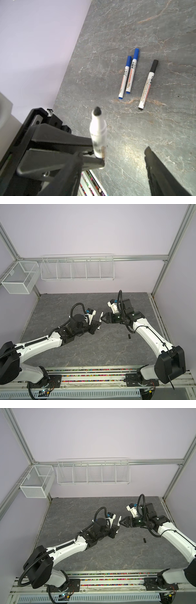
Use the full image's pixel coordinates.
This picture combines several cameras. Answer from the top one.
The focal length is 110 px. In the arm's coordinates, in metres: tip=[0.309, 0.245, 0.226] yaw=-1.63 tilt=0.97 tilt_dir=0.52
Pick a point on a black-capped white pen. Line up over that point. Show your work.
Black-capped white pen: at (148, 85)
Going straight down, the gripper lands at: (170, 139)
Gap right in the image ~ -0.034 m
Gap up in the image ~ 0.130 m
Image right, in the arm's axes = (cos(yaw), sin(yaw)) = (cos(-1.63), sin(-1.63)) = (-0.059, -0.998)
Image up, in the arm's axes = (-sin(yaw), cos(yaw)) = (0.998, -0.059)
Move = gap right * image right + gap up * image up = -0.034 * (-0.059, -0.998) + 0.130 * (0.998, -0.059) = (0.132, 0.026) m
Target = tip + move = (0.309, 0.245) + (0.132, 0.026) = (0.441, 0.271) m
Length of the move = sqrt(0.132**2 + 0.026**2) = 0.135 m
Lined up to begin with (within 0.02 m)? 0.135 >= 0.02, so no
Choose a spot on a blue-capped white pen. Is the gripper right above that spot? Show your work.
Blue-capped white pen: at (132, 71)
Going straight down, the gripper lands at: (170, 139)
Gap right in the image ~ -0.081 m
Gap up in the image ~ 0.185 m
Image right, in the arm's axes = (cos(yaw), sin(yaw)) = (cos(-1.63), sin(-1.63)) = (-0.059, -0.998)
Image up, in the arm's axes = (-sin(yaw), cos(yaw)) = (0.998, -0.059)
Move = gap right * image right + gap up * image up = -0.081 * (-0.059, -0.998) + 0.185 * (0.998, -0.059) = (0.189, 0.070) m
Target = tip + move = (0.309, 0.245) + (0.189, 0.070) = (0.498, 0.315) m
Length of the move = sqrt(0.189**2 + 0.070**2) = 0.202 m
Lined up (within 0.02 m)? 0.202 >= 0.02, so no
